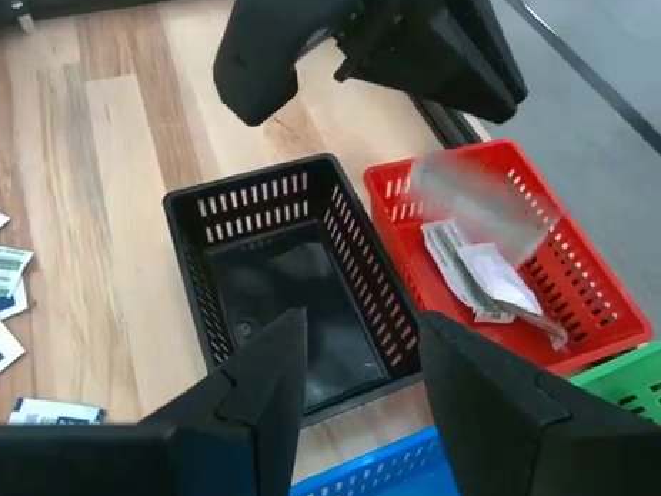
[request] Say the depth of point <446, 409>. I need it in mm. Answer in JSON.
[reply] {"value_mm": 90}
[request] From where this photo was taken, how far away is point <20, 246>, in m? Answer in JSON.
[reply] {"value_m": 0.31}
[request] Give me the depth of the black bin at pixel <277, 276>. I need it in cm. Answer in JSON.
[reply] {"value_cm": 31}
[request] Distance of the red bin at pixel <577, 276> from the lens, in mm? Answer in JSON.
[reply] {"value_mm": 288}
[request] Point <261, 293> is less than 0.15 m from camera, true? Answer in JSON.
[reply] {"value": false}
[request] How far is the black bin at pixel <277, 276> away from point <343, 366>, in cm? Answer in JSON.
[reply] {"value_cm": 7}
